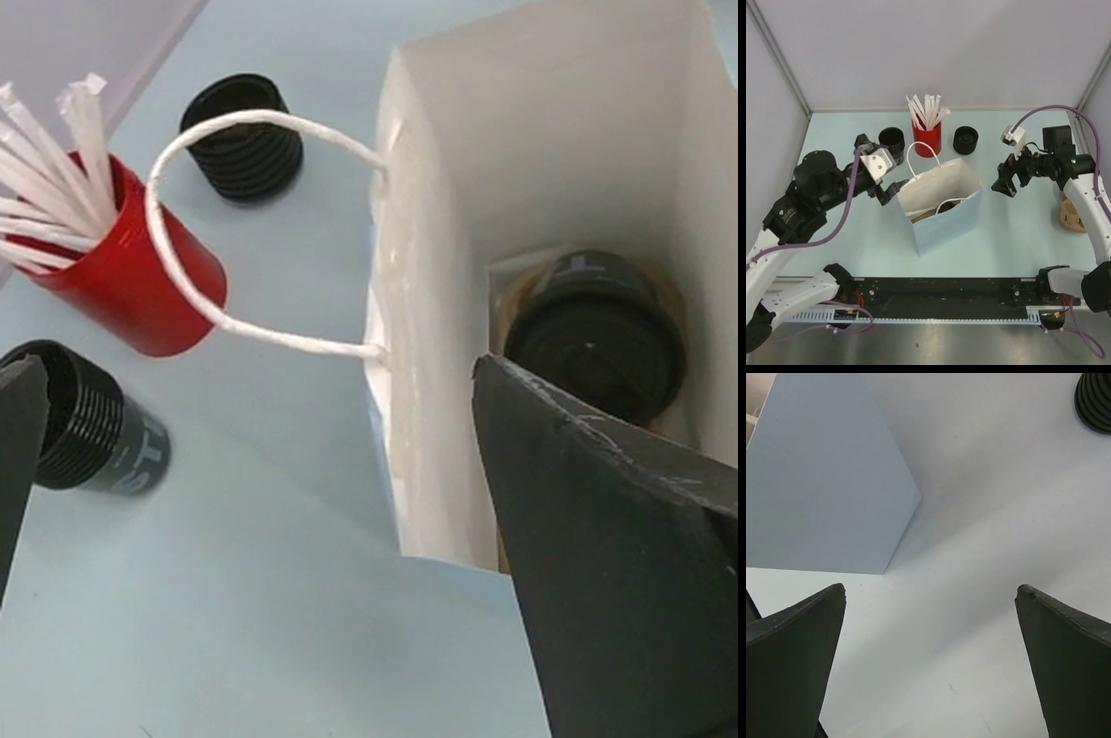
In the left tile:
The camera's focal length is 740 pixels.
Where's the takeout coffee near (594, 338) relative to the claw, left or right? Aligning the TCP with the takeout coffee near (594, 338) requires a shift to the right.
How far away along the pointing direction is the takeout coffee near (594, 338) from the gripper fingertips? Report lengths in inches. The approach-axis offset between the TCP and the takeout coffee near (594, 338) is 5.4 inches.
